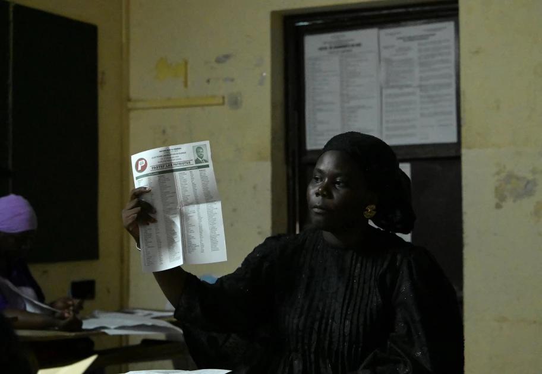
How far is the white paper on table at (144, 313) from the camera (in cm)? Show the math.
Edge pixels: (122, 311), (173, 314)
True span ≈ 25.7 cm
Span in the image = sqrt((173 - 122)^2 + (314 - 311)^2) = 51 px
Focal length ≈ 770 px
Distance from the camera = focal length * true span / span in the image = 770 * 25.7 / 51 = 388.0 cm
